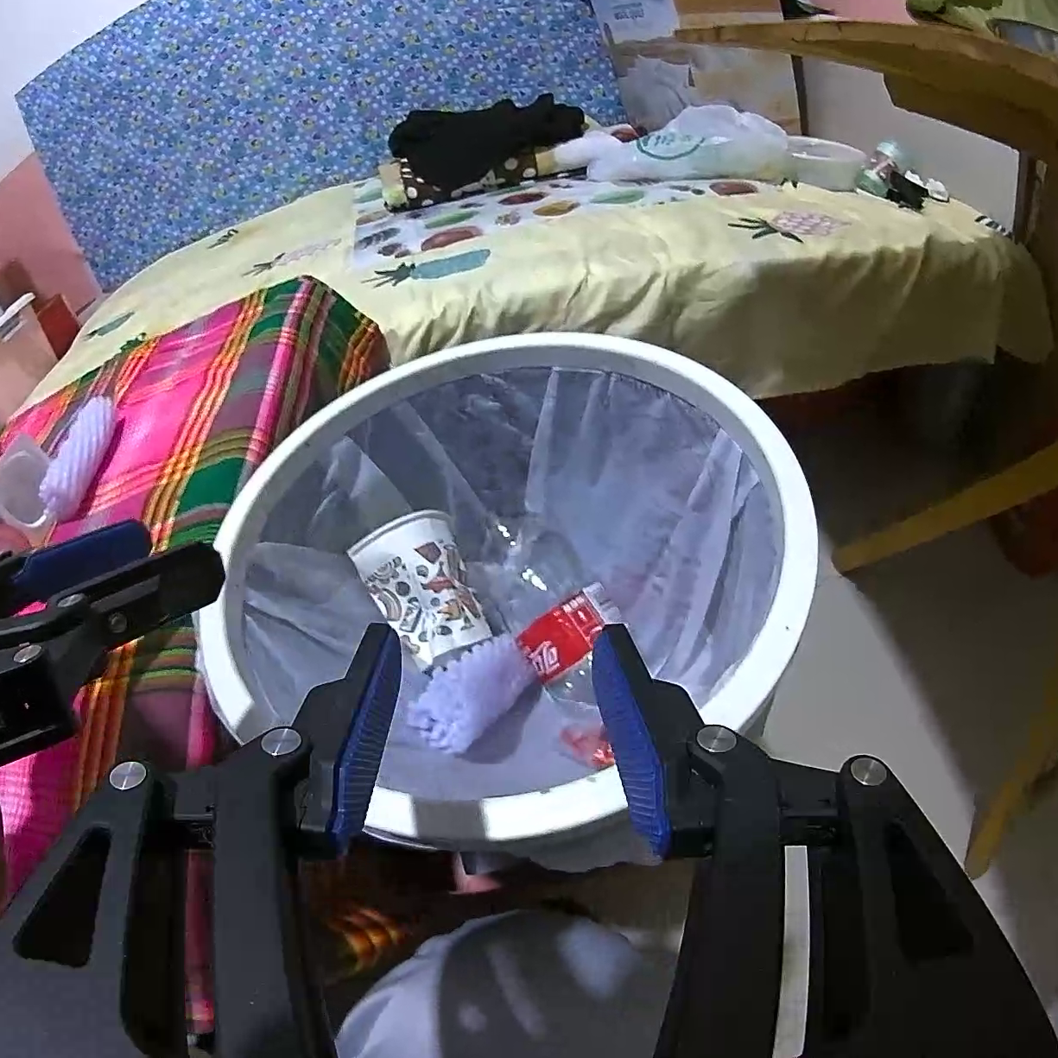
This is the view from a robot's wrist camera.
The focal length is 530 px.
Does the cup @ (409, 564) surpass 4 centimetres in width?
Yes.

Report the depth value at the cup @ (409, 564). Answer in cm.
28.4 centimetres or so.

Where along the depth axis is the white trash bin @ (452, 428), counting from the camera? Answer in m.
Depth: 0.302 metres.

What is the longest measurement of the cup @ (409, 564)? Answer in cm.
Approximately 7.8 centimetres.

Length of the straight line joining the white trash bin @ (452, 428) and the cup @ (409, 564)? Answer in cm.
Around 8.1 centimetres, point to point.

